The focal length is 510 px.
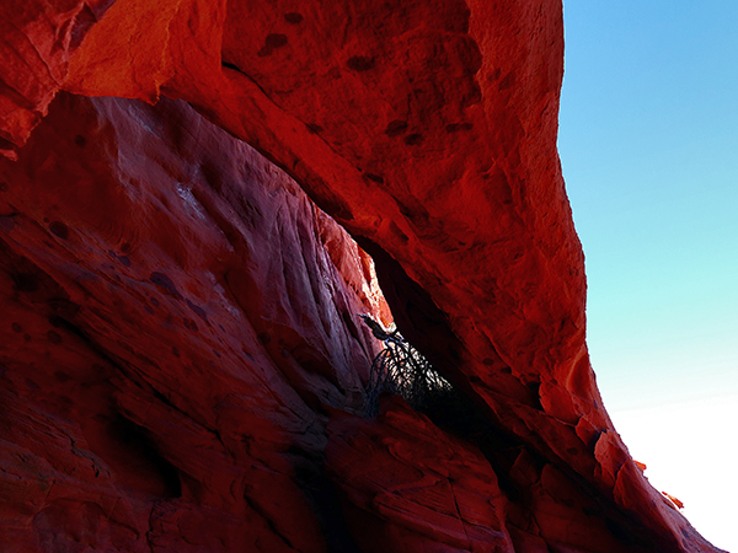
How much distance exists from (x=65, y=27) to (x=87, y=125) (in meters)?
4.52

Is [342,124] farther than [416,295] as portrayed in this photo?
No

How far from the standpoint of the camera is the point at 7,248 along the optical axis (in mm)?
5318

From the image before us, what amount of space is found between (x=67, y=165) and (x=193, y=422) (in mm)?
3308

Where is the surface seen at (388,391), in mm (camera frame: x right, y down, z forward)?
(347, 2002, 8885)

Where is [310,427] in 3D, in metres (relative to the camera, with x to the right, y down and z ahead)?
(-0.87, 2.29, 7.81)

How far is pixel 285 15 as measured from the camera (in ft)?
11.6

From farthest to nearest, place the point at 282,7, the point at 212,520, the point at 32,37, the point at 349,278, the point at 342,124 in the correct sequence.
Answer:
the point at 349,278
the point at 212,520
the point at 342,124
the point at 282,7
the point at 32,37

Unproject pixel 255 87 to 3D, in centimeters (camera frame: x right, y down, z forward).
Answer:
(-88, -148, 407)

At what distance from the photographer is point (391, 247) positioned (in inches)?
223

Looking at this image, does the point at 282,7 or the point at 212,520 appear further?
the point at 212,520

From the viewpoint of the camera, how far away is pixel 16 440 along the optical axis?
509 cm

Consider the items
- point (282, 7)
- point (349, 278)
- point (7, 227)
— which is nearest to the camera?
point (282, 7)

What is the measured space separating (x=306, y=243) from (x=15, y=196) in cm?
636

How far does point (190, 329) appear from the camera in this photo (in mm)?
6446

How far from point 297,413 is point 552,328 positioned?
12.7 ft

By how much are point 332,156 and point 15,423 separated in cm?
404

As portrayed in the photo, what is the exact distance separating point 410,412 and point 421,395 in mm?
1412

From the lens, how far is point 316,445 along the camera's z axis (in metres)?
7.61

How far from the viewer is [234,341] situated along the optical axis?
7.19 m

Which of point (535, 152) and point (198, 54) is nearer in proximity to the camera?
point (198, 54)

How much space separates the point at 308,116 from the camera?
4.25 metres

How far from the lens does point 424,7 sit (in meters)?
3.44
